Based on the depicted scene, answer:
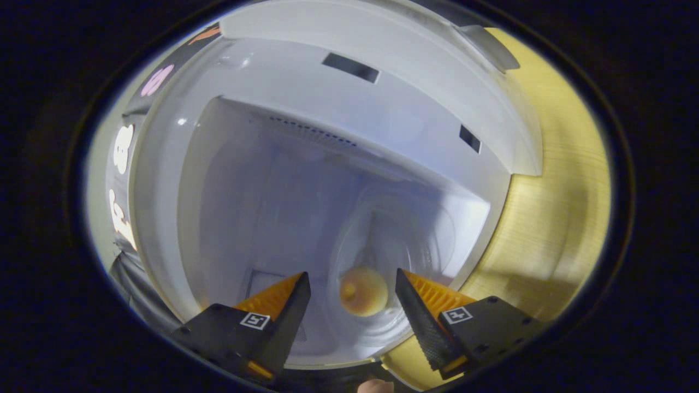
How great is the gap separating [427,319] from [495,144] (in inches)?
5.17

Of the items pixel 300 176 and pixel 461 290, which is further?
pixel 300 176

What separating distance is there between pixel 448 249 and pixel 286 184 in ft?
0.757

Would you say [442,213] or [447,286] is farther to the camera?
[442,213]

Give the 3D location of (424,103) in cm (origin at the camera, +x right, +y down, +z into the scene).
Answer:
(3.2, -4.8, 6.1)

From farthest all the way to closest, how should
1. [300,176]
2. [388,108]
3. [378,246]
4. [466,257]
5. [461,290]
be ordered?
[300,176]
[378,246]
[461,290]
[466,257]
[388,108]

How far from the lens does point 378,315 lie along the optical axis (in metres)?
0.157

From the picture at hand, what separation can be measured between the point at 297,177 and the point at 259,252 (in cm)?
15.7

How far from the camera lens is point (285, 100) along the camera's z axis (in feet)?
0.159

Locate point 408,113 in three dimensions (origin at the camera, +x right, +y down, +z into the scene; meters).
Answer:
(0.024, -0.040, 0.062)

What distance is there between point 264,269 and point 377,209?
23.0 cm

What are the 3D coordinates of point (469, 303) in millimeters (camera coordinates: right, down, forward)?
(67, 66, 64)

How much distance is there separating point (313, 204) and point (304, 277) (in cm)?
16.0

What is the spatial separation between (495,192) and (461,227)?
44mm

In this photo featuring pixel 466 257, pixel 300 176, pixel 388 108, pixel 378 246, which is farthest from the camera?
pixel 300 176

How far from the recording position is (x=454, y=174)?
80 mm

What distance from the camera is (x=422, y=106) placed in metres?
0.062

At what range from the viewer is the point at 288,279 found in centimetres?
12.1

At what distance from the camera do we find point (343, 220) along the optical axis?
297 millimetres

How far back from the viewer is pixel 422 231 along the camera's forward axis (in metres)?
0.160

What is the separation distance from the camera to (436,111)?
0.209ft

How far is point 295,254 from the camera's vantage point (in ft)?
0.928
